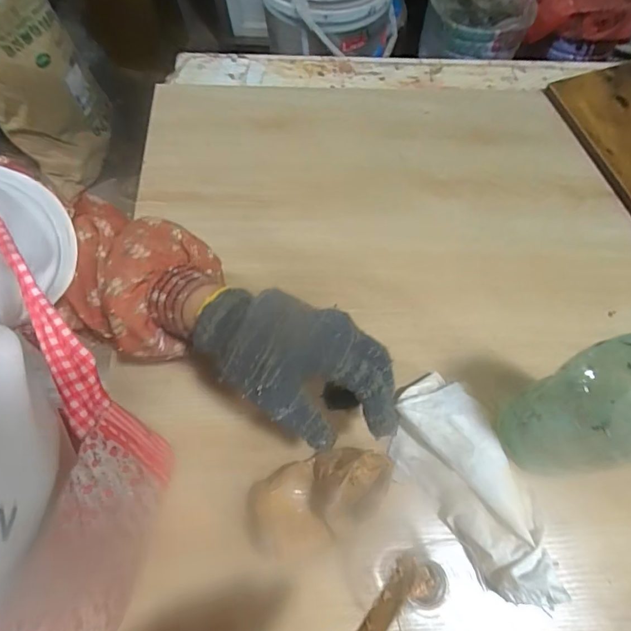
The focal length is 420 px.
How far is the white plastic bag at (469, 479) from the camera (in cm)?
33.4
